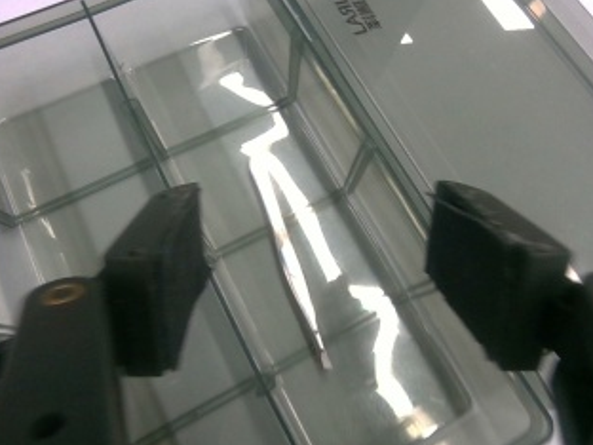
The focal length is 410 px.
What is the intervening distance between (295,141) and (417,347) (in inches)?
3.76

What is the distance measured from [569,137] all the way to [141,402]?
207 mm

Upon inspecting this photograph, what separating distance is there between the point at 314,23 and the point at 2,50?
0.11 meters

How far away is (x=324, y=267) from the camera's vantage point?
163 mm

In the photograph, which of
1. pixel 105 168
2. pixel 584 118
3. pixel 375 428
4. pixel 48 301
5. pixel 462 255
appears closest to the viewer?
pixel 48 301

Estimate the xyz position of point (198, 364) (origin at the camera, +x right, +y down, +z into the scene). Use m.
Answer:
(-0.036, 0.051, 0.149)

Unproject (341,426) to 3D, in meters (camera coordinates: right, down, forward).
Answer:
(0.016, 0.073, 0.147)

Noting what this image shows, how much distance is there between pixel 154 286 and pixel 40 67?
136 millimetres

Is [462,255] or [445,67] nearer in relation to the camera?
[462,255]

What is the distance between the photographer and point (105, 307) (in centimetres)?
6.7

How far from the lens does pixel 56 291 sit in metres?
0.07

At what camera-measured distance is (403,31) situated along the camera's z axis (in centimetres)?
19.3

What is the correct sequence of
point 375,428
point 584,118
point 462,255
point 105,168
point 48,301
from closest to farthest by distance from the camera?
point 48,301
point 462,255
point 375,428
point 105,168
point 584,118

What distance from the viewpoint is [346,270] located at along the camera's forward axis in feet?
0.53

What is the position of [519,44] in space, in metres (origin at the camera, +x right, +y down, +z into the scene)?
(0.107, -0.085, 0.199)

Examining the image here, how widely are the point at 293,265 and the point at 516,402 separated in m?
0.10

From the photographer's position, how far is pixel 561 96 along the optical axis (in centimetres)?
19.2

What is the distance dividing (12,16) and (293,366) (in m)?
0.20

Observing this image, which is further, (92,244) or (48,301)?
(92,244)

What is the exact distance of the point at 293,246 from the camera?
0.539ft

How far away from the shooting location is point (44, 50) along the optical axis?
15.0 centimetres

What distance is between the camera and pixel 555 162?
0.596 ft

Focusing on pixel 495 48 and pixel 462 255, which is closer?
pixel 462 255
